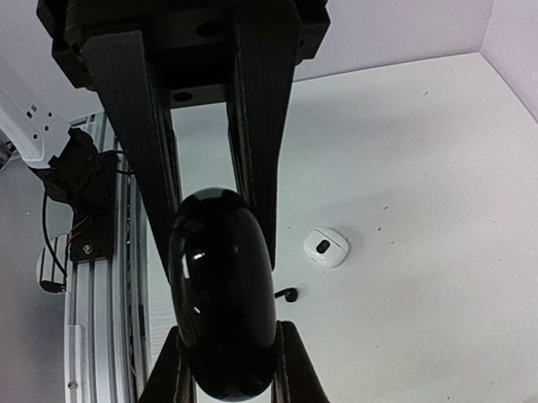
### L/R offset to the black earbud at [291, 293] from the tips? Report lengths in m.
The off-center distance of the black earbud at [291, 293] from the gripper centerline is 0.069 metres to the right.

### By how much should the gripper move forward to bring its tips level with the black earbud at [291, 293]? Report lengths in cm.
The forward distance from the fingertips along the tool axis to the black earbud at [291, 293] is 23.4 centimetres.

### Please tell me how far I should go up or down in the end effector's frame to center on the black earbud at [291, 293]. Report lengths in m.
The TCP, moving up or down in the gripper's own frame to center on the black earbud at [291, 293], needs to go 0.235 metres down.

